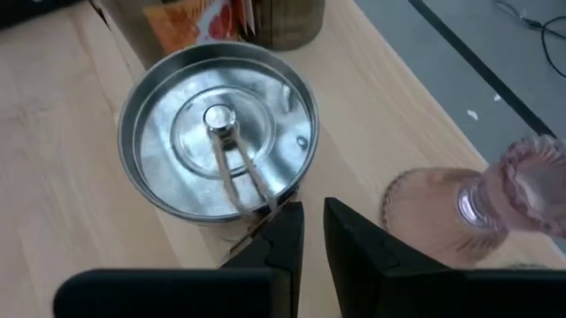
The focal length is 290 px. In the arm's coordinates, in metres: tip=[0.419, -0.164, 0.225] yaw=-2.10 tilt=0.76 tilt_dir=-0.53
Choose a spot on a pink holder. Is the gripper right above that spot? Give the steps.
Pink holder: at (447, 212)
Spot straight below the gripper: (294, 255)
Offset right in the picture: about 0.076 m
Offset up in the picture: about 0.007 m
Picture right, in the arm's axes = (cos(yaw), sin(yaw)) = (cos(-2.10), sin(-2.10)) = (-0.505, -0.863)
Picture up, in the arm's axes = (-sin(yaw), cos(yaw)) = (0.863, -0.505)
Move = offset right * picture right + offset up * picture up = 0.076 * (-0.505, -0.863) + 0.007 * (0.863, -0.505) = (-0.032, -0.069) m
New position = tip + move = (0.419, -0.164) + (-0.032, -0.069) = (0.387, -0.233) m
Distance to move = sqrt((-0.032)^2 + (-0.069)^2) = 0.076 m
Lined up (within 0.02 m)? 0.076 >= 0.02, so no
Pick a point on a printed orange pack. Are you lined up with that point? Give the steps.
Printed orange pack: at (203, 21)
Spot straight below the gripper: (294, 255)
Offset right in the picture: about -0.057 m
Offset up in the picture: about 0.111 m
Picture right, in the arm's axes = (cos(yaw), sin(yaw)) = (cos(-2.10), sin(-2.10)) = (-0.505, -0.863)
Picture up, in the arm's axes = (-sin(yaw), cos(yaw)) = (0.863, -0.505)
Move = offset right * picture right + offset up * picture up = -0.057 * (-0.505, -0.863) + 0.111 * (0.863, -0.505) = (0.125, -0.007) m
New position = tip + move = (0.419, -0.164) + (0.125, -0.007) = (0.544, -0.171) m
Distance to move = sqrt(0.125^2 + (-0.007)^2) = 0.125 m
Lined up (within 0.02 m)? 0.125 >= 0.02, so no
